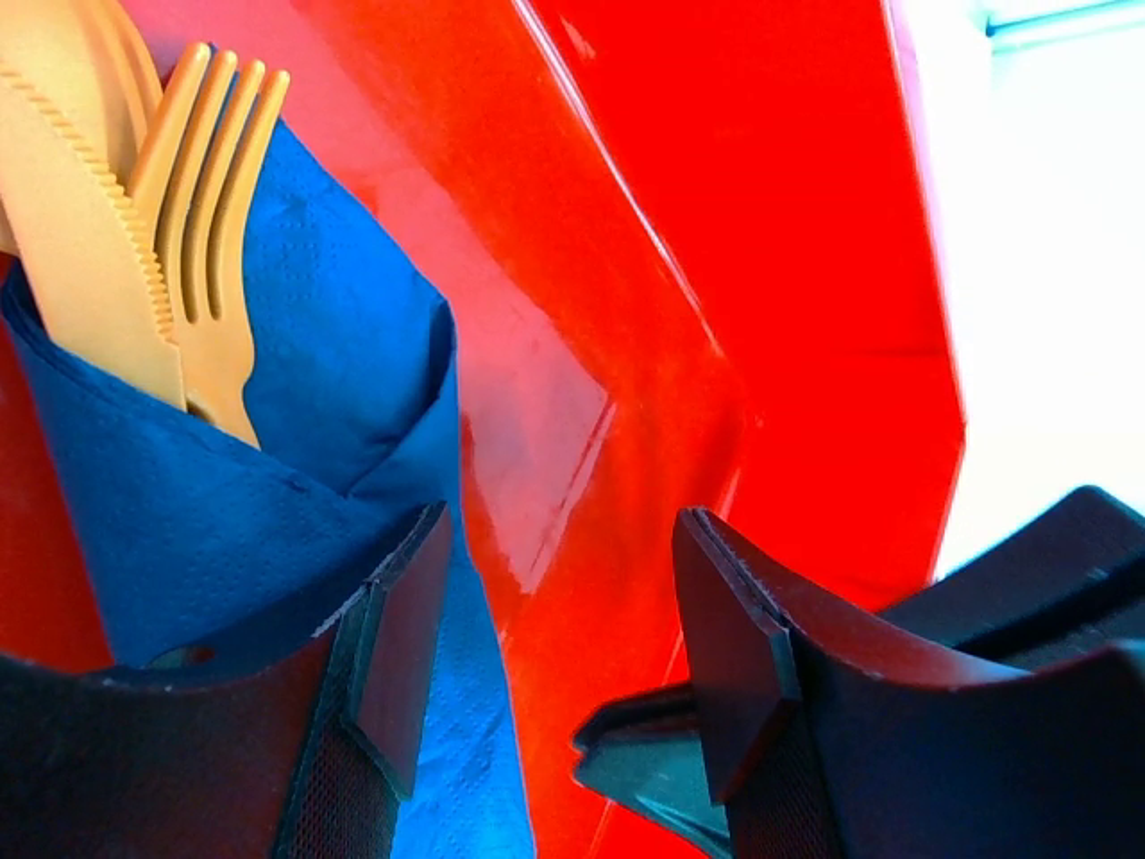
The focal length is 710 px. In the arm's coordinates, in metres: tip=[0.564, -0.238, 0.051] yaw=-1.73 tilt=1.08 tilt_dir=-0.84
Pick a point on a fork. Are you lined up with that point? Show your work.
Fork: at (201, 160)
Where the gripper would land if lowered vertically: (467, 500)
Error right in the image ≈ -0.066 m
Error up in the image ≈ 0.062 m
Image right, in the arm's axes = (cos(yaw), sin(yaw)) = (cos(-1.73), sin(-1.73)) = (-0.159, -0.987)
Image up, in the arm's axes = (-sin(yaw), cos(yaw)) = (0.987, -0.159)
Move = error right * image right + error up * image up = -0.066 * (-0.159, -0.987) + 0.062 * (0.987, -0.159) = (0.072, 0.055) m
New position = tip + move = (0.564, -0.238) + (0.072, 0.055) = (0.636, -0.183) m
Distance to move = sqrt(0.072^2 + 0.055^2) = 0.091 m
Lined up (within 0.02 m)? 0.091 >= 0.02, so no
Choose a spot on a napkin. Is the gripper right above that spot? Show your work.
Napkin: at (201, 527)
Where the gripper would land if lowered vertically: (467, 500)
Error right in the image ≈ -0.070 m
Error up in the image ≈ 0.011 m (as if seen from straight overhead; perspective puts the point's pixel below the landing spot)
Image right, in the arm's axes = (cos(yaw), sin(yaw)) = (cos(-1.73), sin(-1.73)) = (-0.159, -0.987)
Image up, in the arm's axes = (-sin(yaw), cos(yaw)) = (0.987, -0.159)
Move = error right * image right + error up * image up = -0.070 * (-0.159, -0.987) + 0.011 * (0.987, -0.159) = (0.022, 0.067) m
New position = tip + move = (0.564, -0.238) + (0.022, 0.067) = (0.586, -0.171) m
Distance to move = sqrt(0.022^2 + 0.067^2) = 0.071 m
Lined up (within 0.02 m)? 0.071 >= 0.02, so no
